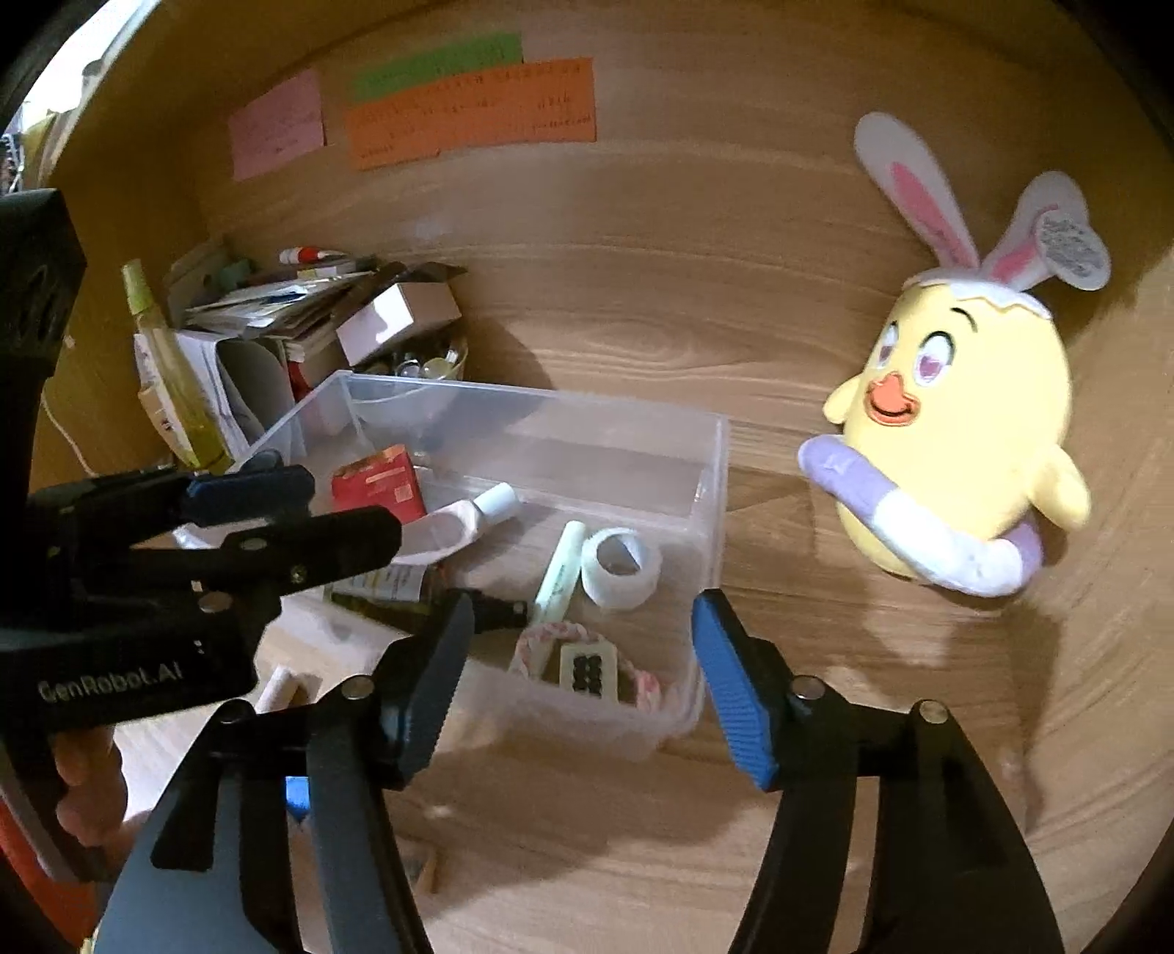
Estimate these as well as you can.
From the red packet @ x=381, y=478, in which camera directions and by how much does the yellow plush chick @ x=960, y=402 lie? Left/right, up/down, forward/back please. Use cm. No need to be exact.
right 30, up 3, back 12
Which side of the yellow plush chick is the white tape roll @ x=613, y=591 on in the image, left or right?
left
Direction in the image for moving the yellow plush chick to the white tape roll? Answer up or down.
down
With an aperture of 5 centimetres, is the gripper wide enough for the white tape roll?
yep
